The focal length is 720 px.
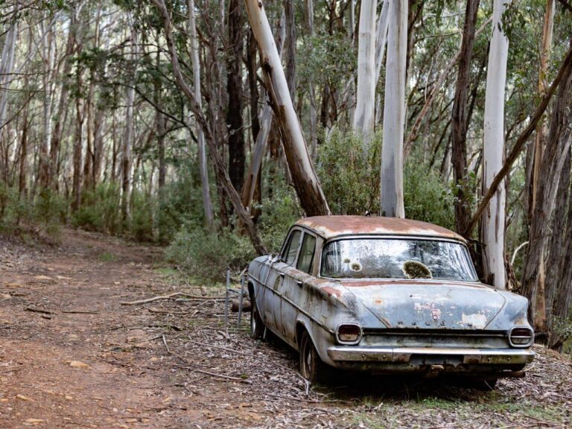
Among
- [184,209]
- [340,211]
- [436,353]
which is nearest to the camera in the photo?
[436,353]

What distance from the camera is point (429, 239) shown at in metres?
6.88

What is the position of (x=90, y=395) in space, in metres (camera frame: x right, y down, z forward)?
(-1.59, 1.47, 5.84)

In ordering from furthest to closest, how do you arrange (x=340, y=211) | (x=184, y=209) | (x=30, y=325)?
(x=184, y=209) → (x=340, y=211) → (x=30, y=325)

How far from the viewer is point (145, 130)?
4019cm

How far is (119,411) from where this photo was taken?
546cm

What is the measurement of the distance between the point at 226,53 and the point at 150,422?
15.2 metres

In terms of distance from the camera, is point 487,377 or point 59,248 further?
point 59,248

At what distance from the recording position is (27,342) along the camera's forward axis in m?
7.80

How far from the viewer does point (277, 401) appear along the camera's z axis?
19.5ft

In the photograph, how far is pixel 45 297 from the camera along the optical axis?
11.6m

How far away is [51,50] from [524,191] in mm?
24039

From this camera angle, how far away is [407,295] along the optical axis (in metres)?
5.88

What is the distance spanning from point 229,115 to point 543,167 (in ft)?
34.2

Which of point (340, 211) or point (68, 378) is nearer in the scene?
point (68, 378)

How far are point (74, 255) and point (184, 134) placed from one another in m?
36.7

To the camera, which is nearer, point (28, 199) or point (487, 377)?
point (487, 377)

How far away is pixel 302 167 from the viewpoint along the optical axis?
10.9 metres

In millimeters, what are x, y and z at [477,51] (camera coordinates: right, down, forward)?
(6073, -5197, 22891)

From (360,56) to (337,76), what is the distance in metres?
5.67

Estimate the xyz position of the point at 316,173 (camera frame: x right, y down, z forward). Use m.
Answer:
(0.50, -0.66, 11.75)

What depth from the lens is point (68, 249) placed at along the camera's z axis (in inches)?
829

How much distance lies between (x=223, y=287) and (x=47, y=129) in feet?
74.0
